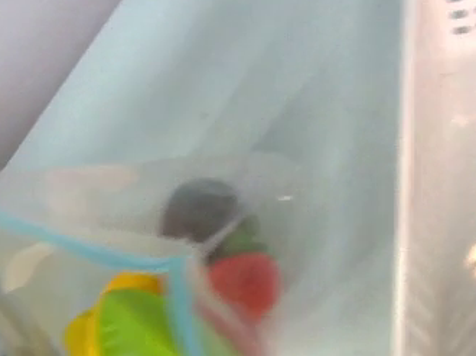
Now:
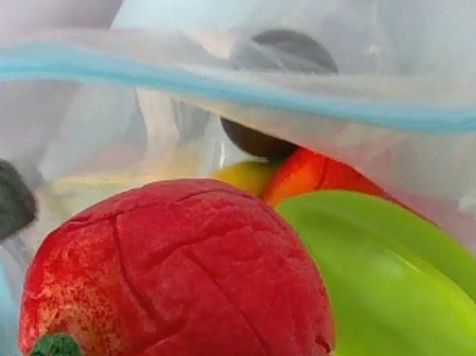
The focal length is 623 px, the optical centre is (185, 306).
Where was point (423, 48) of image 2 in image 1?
[273, 186]
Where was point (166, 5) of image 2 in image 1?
[83, 117]
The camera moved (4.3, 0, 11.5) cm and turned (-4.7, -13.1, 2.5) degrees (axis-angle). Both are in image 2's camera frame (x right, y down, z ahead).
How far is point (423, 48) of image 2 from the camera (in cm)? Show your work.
Same point in image 1: (273, 186)
Lens distortion: small
With the camera's turn undone = (273, 186) rotated by (4.7, 13.1, -2.5) degrees = (422, 115)
Parallax in y = 115 - 48 = 67 px
Pixels from centre = 115 - 306 = -191 px
Depth = (focal length * move down - pixels from centre * move ahead) / parallax = (623 * 0 - (-191) * 11.5) / 67 = (0 - (-2196.5)) / 67 = 2196.5 / 67 = 32.8 cm
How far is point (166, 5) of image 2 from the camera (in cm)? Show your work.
Same point in image 1: (83, 117)
Lens distortion: small
With the camera's turn undone = (83, 117) rotated by (4.7, 13.1, -2.5) degrees = (216, 64)
Parallax in y = 64 - 5 = 59 px
Pixels from centre = 64 - 306 = -242 px
Depth = (focal length * move down - pixels from centre * move ahead) / parallax = (623 * 0 - (-242) * 11.5) / 59 = (0 - (-2783)) / 59 = 2783 / 59 = 47.2 cm
